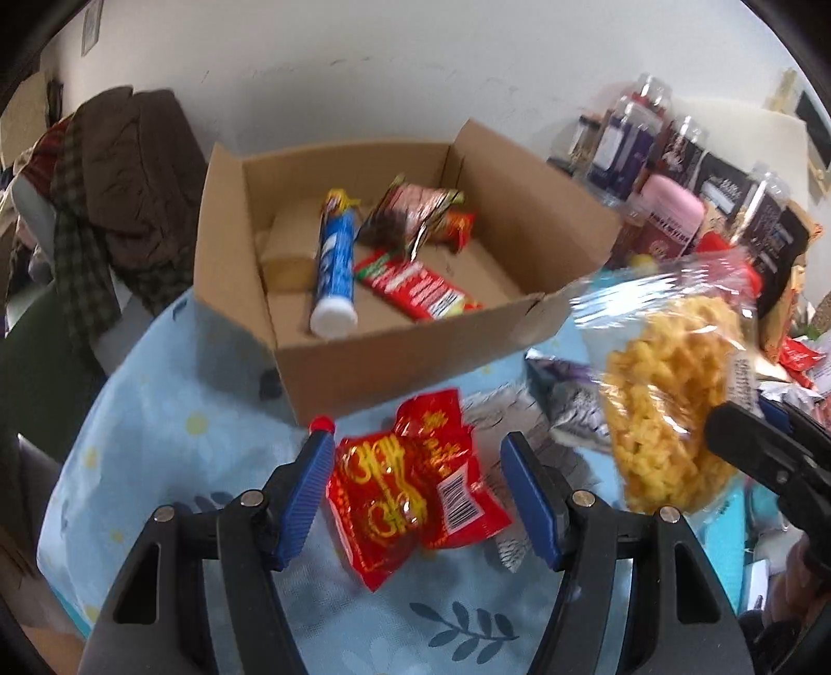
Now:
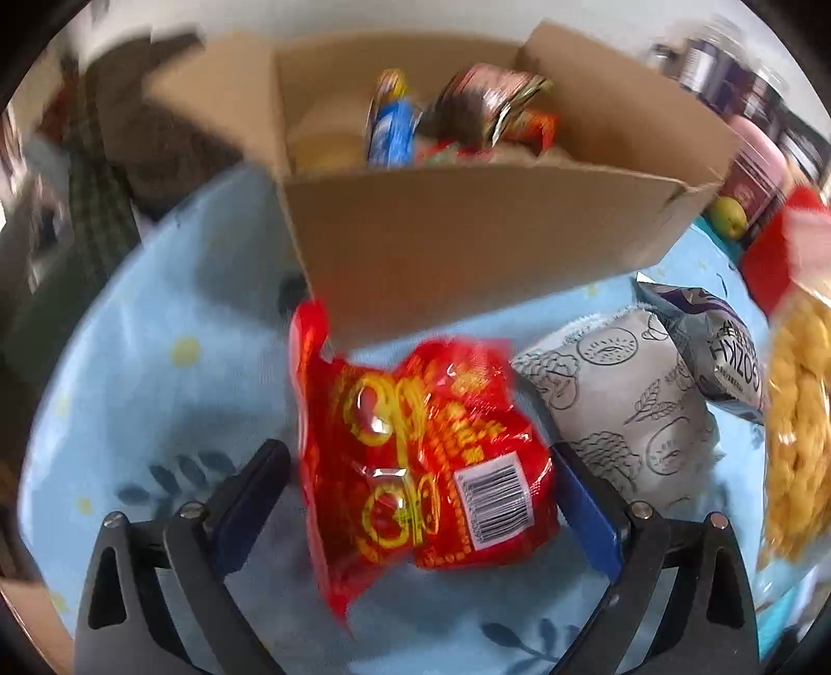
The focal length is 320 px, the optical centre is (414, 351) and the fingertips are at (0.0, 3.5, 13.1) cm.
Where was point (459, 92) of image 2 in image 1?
[389, 210]
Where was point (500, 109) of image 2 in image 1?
[419, 228]
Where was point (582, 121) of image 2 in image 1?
[494, 217]
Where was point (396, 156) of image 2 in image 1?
[338, 275]
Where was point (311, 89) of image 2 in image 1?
[273, 201]
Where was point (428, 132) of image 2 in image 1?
[365, 241]
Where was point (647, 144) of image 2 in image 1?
[545, 237]
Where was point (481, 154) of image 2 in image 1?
[406, 266]
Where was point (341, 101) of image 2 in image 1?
[296, 211]
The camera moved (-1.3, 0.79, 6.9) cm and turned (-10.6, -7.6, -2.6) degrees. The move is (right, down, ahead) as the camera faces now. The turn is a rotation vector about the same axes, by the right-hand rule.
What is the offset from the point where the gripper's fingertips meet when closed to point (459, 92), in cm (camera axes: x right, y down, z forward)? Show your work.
Same point in image 1: (389, 210)
Lens distortion: too large to triangulate
Depth ~ 15.9 cm
Right of the camera ~ 3.0 cm
Down from the camera ~ -17.2 cm
Offset = (right, down, depth) - fingertips = (3.0, -17.2, 15.9) - (0.0, 3.5, 13.1) = (3.0, -20.7, 2.8) cm
Between the fingers? no
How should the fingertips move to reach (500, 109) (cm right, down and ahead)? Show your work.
Same point in image 1: (419, 228)
Lens distortion: too large to triangulate
Depth ~ 15.1 cm
Right of the camera ~ 5.3 cm
Down from the camera ~ -15.0 cm
Offset = (right, down, depth) - fingertips = (5.3, -15.0, 15.1) - (0.0, 3.5, 13.1) = (5.3, -18.5, 2.0) cm
Between the fingers? no
